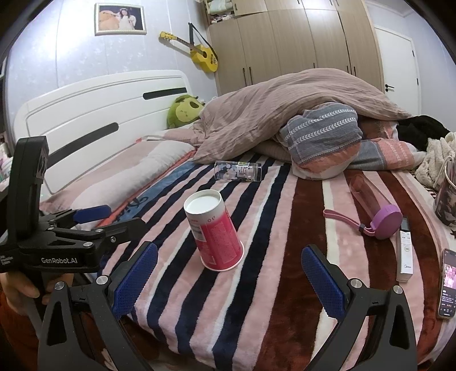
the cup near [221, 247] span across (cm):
6.1
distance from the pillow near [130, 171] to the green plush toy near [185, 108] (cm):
84.9
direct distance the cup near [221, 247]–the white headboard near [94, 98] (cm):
104.1
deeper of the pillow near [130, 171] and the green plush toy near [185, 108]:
green plush toy
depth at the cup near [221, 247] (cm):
25.9
